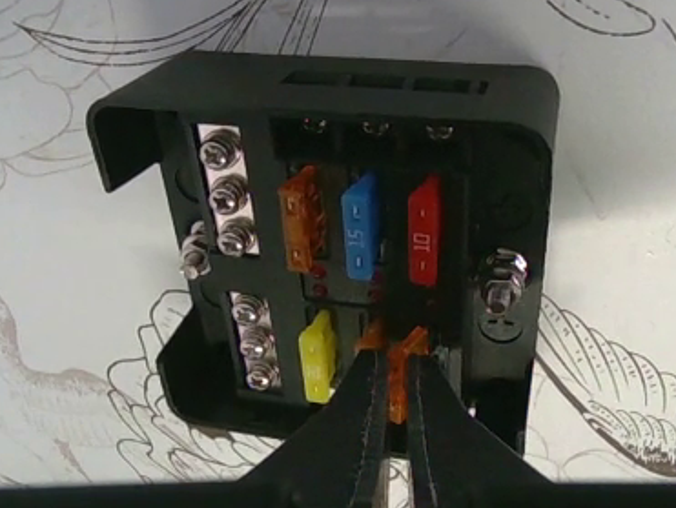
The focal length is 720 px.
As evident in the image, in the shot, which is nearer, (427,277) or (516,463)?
(516,463)

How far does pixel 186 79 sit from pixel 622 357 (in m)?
0.120

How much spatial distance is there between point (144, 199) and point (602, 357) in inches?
4.90

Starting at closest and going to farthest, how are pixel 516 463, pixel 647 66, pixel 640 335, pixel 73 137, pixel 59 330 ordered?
1. pixel 516 463
2. pixel 647 66
3. pixel 640 335
4. pixel 73 137
5. pixel 59 330

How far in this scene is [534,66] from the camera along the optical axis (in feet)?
0.466

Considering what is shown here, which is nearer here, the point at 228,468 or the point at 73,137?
the point at 73,137

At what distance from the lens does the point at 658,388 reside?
0.173 meters

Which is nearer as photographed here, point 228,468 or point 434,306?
point 434,306

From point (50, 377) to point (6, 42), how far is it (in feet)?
0.376

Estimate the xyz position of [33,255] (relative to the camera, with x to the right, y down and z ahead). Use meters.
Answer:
(-0.088, 0.001, 0.216)

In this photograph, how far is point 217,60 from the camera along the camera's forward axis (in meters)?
0.155

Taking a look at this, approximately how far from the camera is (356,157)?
0.437 feet

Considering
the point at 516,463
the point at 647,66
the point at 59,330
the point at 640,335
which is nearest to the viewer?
the point at 516,463

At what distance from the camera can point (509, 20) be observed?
0.139 meters

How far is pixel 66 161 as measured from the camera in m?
0.193

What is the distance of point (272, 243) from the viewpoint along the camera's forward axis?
148 millimetres

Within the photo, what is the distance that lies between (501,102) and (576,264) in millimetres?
57

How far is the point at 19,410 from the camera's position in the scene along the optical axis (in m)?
0.261

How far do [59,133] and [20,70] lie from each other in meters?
0.017

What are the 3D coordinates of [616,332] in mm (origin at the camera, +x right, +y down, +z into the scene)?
(68, 19, 169)

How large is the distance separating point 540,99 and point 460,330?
0.170 ft

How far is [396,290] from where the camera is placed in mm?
149

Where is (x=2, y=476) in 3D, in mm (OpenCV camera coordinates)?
(-131, 88, 290)
